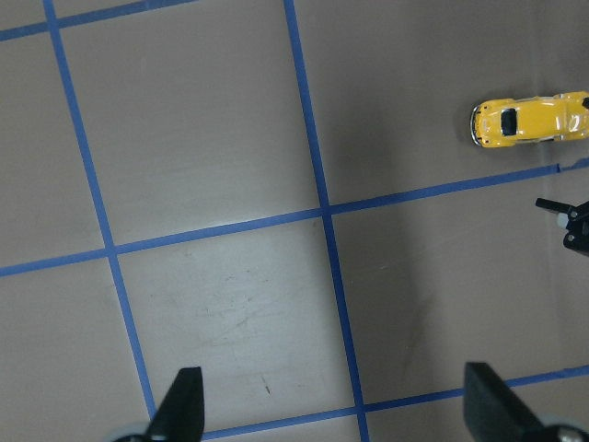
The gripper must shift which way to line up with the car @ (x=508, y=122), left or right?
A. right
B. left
A

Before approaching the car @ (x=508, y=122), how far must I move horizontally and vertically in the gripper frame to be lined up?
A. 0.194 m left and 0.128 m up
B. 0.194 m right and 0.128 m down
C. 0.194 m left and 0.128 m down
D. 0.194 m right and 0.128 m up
D

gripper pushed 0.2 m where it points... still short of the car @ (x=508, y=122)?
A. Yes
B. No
A

